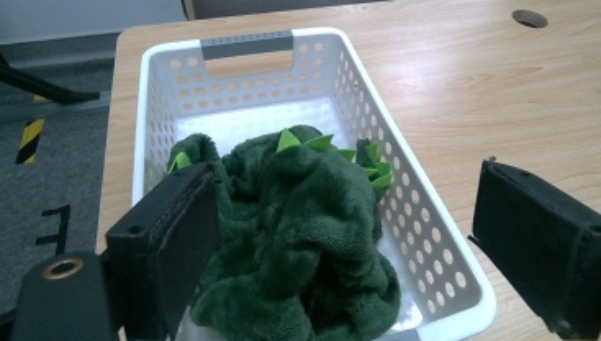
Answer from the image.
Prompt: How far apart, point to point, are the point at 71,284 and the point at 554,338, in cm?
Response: around 28 cm

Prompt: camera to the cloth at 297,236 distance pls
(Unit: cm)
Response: around 17 cm

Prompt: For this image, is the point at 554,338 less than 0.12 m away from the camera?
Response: no

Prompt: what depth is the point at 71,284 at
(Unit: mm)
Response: around 58 mm

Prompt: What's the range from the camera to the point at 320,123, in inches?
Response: around 13 in

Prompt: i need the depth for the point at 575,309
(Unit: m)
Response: around 0.07 m

